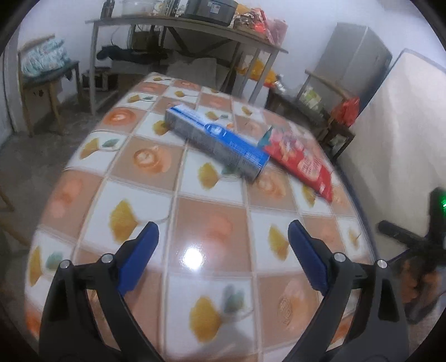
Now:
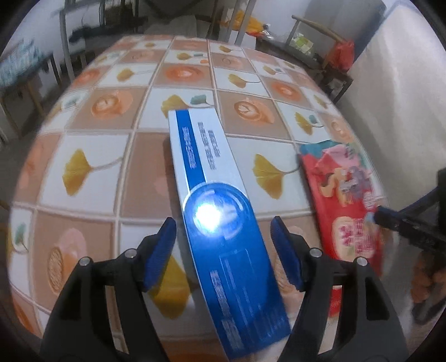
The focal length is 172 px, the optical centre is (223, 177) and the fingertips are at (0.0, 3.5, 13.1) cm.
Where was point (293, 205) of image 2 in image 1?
[294, 266]
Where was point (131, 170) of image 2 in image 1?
[176, 231]
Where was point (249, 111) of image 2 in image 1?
[267, 186]
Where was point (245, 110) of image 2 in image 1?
[264, 186]
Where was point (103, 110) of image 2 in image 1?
[144, 164]
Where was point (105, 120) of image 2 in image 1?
[147, 176]
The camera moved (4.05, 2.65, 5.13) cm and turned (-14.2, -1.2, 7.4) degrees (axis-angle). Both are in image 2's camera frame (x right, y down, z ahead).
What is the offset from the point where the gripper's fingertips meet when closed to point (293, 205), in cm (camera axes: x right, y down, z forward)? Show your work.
Match in image 1: (294, 266)
Lens distortion: too large to triangulate
Depth ~ 16.1 cm
Right of the camera ~ 7.0 cm
Down from the camera ~ 2.8 cm
From the fingertips = (right, down, depth) - fingertips = (7.0, 2.8, 16.1) - (0.0, 3.5, 13.1) = (7.0, -0.7, 3.0) cm
Between the fingers? no
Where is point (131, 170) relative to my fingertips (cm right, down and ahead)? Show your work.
Match in image 1: (176, 231)
Lens distortion: too large to triangulate
Depth ~ 14.0 cm
Right of the camera ~ -8.3 cm
Down from the camera ~ -0.7 cm
From the fingertips = (right, down, depth) - fingertips = (-8.3, -0.7, 14.0) - (0.0, 3.5, 13.1) = (-8.3, -4.2, 0.9) cm
Between the fingers? no
